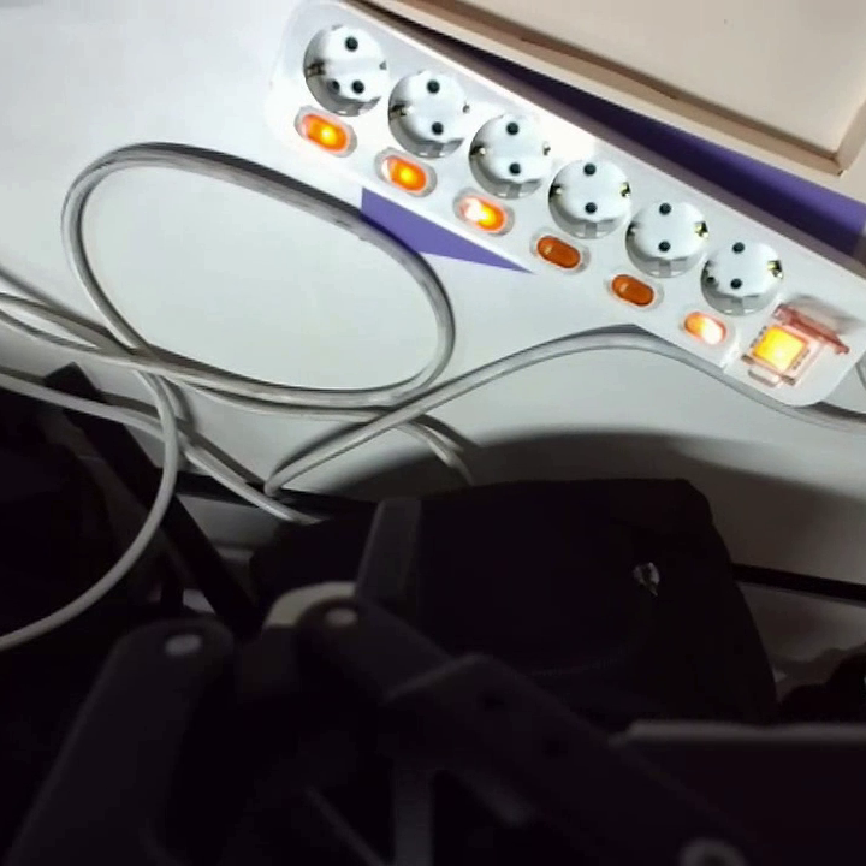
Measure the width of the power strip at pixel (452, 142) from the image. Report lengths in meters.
0.076 m.
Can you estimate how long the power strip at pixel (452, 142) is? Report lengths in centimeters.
31.3 cm.
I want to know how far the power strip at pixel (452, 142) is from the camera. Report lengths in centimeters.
42.6 cm.
